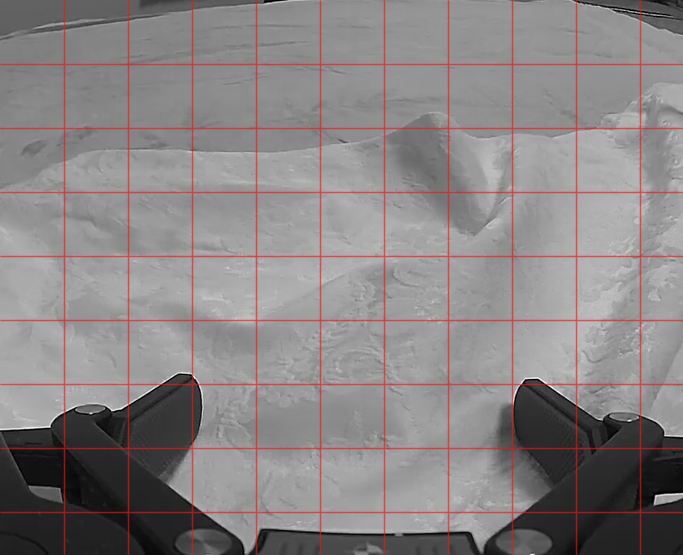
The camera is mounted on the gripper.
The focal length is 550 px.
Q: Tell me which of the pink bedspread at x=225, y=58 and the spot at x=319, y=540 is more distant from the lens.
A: The pink bedspread at x=225, y=58.
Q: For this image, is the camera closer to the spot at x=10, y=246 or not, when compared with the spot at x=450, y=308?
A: No.
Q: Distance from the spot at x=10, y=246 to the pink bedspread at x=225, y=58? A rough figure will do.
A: About 30 cm.
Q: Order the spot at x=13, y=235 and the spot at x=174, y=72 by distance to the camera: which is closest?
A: The spot at x=13, y=235.
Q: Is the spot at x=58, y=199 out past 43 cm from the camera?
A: No.
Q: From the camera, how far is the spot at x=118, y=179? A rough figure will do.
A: About 25 cm.
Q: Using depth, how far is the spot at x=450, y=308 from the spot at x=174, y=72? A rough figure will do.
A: About 35 cm.
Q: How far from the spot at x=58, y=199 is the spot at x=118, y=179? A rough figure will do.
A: About 3 cm.
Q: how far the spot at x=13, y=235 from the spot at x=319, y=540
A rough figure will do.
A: About 22 cm.
